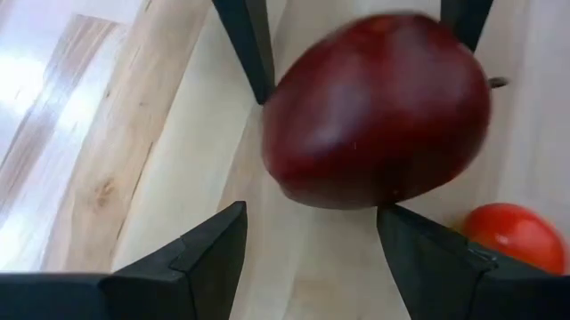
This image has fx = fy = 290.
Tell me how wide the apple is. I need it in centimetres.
7.3 cm
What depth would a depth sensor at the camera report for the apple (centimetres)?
8.0 cm
